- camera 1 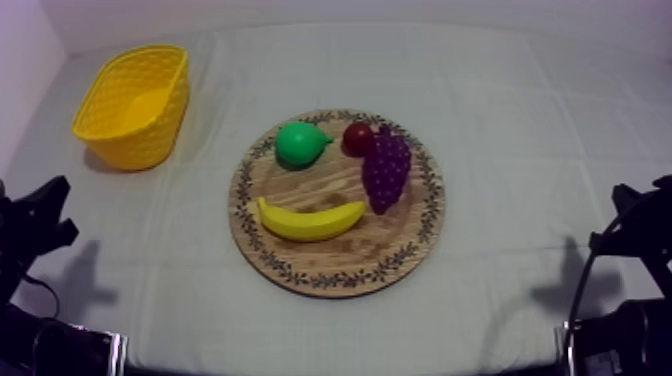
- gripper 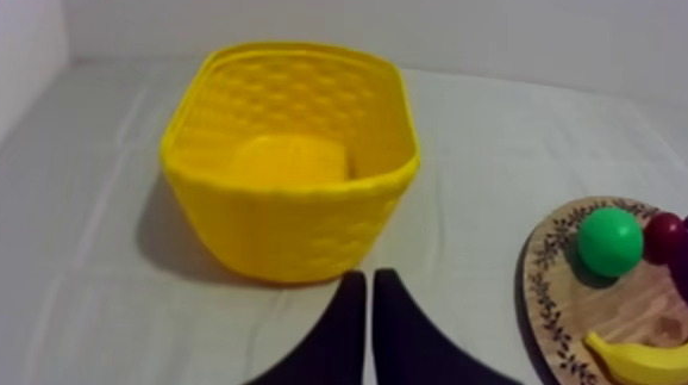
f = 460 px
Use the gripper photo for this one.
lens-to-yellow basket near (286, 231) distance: 12.9 inches.
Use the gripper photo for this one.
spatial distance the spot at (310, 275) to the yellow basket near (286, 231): 2.4 inches.
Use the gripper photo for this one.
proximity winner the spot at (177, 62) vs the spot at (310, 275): The spot at (310, 275).
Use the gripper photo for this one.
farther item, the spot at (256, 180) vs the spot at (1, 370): The spot at (256, 180).
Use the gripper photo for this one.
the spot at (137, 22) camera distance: 25.7 inches.
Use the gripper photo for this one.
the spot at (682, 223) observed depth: 16.1 inches.
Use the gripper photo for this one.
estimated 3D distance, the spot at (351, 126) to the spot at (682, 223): 15.5 inches.
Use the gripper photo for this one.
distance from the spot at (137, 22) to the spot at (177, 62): 3.9 inches.
